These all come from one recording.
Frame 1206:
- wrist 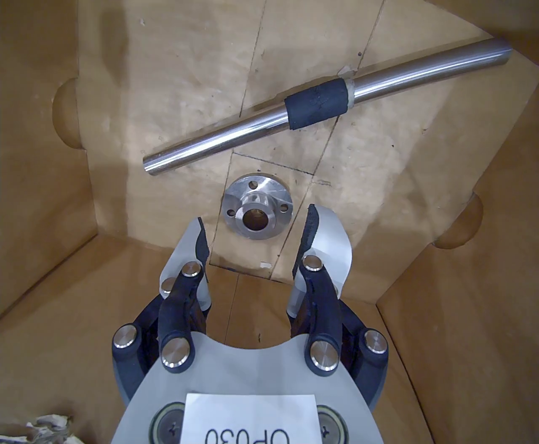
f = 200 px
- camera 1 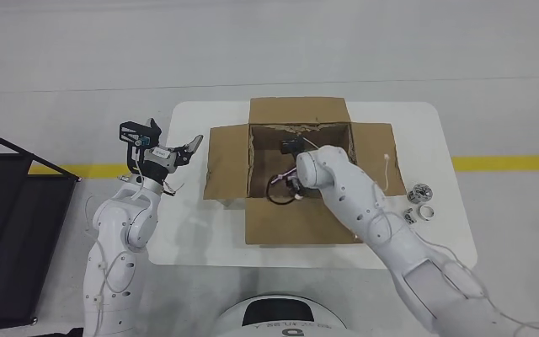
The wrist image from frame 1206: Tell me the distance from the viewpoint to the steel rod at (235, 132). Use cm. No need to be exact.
Approximately 12 centimetres.
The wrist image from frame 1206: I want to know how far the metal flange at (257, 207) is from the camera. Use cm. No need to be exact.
Approximately 15 centimetres.
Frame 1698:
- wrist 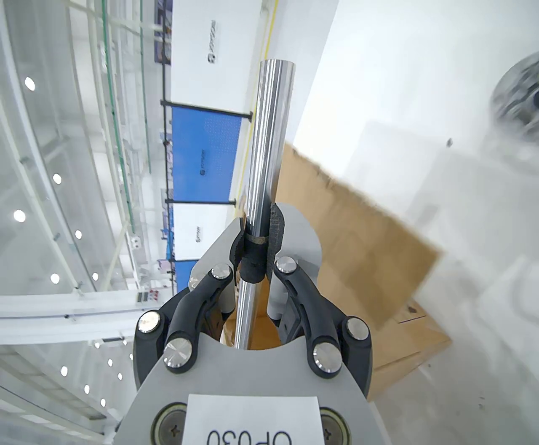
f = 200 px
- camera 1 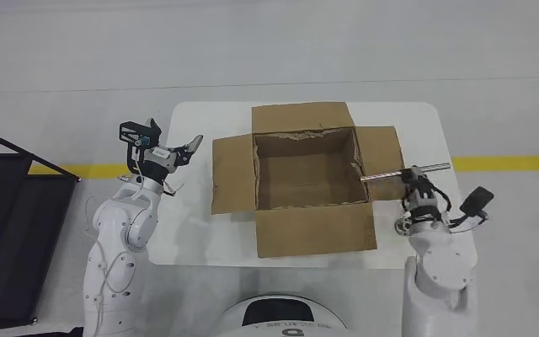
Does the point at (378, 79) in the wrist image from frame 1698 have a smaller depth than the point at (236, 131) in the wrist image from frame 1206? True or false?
False.
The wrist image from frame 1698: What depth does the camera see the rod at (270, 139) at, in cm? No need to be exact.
Approximately 10 centimetres.
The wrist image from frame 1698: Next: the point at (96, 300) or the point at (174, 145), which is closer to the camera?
The point at (174, 145).
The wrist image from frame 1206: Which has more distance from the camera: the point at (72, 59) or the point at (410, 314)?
The point at (410, 314).
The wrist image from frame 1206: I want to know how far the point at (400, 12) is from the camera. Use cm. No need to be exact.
Approximately 9 centimetres.
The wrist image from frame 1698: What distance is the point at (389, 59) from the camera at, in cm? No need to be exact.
Approximately 25 centimetres.
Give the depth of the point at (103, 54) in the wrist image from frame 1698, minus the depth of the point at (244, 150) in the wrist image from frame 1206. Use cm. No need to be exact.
274 centimetres.
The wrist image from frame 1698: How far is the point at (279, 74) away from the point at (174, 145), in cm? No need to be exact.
Approximately 304 centimetres.
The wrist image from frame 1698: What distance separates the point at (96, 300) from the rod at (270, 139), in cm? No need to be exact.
Approximately 471 centimetres.
